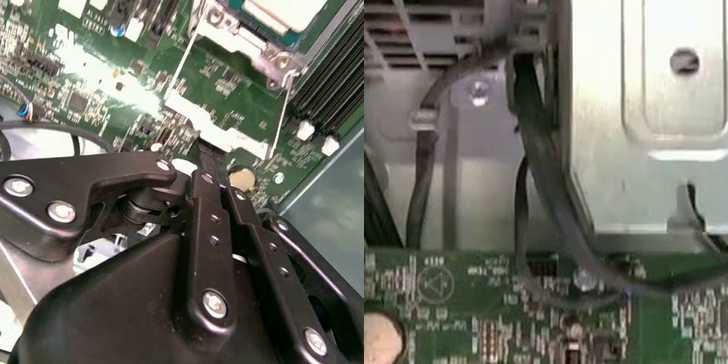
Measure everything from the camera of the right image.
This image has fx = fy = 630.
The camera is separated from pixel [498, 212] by 22.3 cm.
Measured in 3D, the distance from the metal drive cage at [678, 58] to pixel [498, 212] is 10.5 cm.
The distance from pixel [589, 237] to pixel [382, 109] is 11.1 cm.
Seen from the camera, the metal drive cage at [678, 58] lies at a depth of 13.6 cm.
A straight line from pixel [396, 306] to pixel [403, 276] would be 1.0 cm long.
